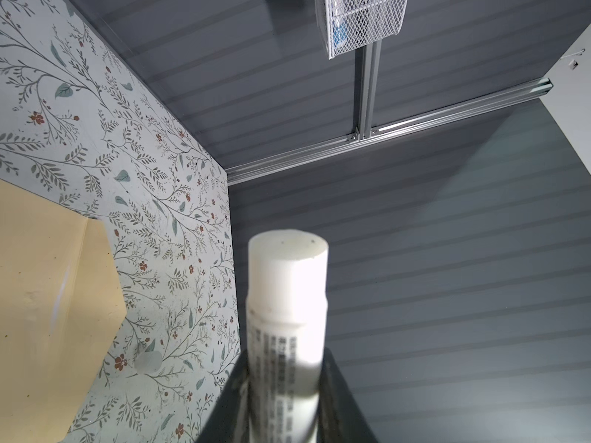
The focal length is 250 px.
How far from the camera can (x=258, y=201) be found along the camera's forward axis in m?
0.81

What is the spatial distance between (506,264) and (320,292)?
0.74 m

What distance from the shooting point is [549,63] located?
0.65 m

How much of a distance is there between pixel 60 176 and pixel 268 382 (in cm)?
35.7

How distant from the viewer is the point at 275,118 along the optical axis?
0.66m

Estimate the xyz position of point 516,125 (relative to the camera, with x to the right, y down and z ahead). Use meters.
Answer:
(0.595, -0.243, 0.702)

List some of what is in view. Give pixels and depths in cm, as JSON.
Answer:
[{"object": "glue stick", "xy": [286, 306], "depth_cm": 6.5}]

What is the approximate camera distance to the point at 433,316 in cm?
61.2

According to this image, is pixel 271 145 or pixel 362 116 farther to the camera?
pixel 271 145

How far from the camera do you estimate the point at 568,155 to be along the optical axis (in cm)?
65.4

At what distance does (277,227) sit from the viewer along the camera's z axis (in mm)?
763

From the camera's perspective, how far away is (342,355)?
2.055 feet

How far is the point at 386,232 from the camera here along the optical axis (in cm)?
69.1

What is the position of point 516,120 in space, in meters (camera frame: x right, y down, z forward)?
(0.600, -0.258, 0.706)

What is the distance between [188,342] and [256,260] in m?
0.47

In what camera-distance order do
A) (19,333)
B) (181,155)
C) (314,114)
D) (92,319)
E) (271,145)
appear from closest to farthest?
(19,333) < (92,319) < (181,155) < (314,114) < (271,145)

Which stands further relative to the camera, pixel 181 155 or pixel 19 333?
pixel 181 155

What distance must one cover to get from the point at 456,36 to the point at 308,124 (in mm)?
360
